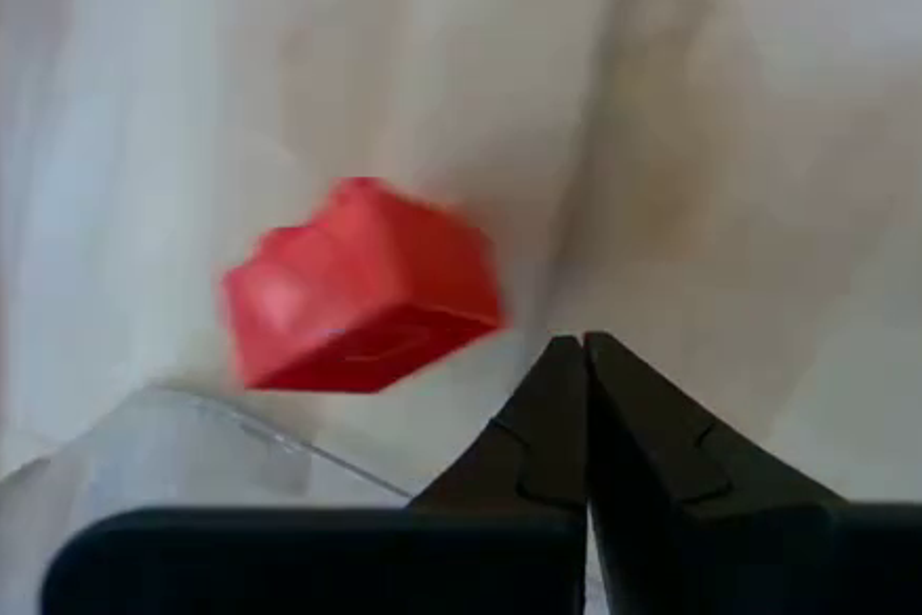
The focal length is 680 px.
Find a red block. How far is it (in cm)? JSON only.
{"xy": [361, 295], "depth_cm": 9.5}
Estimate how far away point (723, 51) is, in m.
0.11
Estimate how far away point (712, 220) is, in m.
0.12
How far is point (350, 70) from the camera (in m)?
0.11
